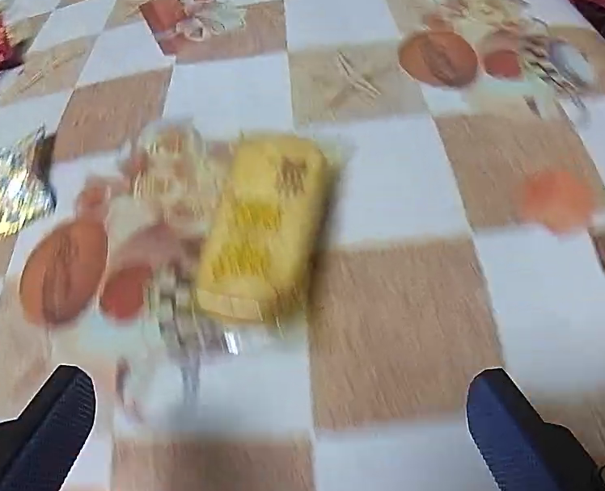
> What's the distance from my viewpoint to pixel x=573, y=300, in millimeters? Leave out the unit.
152
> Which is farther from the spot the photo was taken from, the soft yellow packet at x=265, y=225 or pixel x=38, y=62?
pixel x=38, y=62
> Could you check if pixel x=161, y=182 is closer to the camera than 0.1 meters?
No.
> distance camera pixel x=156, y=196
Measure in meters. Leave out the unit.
0.202
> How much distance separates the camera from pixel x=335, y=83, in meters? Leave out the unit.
0.233
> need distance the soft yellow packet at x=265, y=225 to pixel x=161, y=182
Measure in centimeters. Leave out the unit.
6.5
